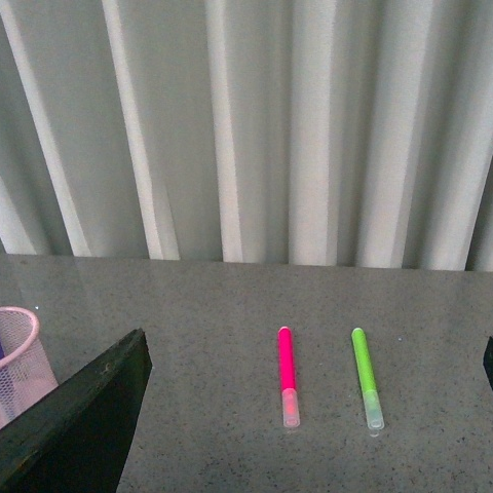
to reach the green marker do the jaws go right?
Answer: yes
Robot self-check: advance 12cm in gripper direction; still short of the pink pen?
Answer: yes
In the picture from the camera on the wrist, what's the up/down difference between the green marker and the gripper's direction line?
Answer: down 25.9cm
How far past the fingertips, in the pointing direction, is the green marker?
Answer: around 21.5cm
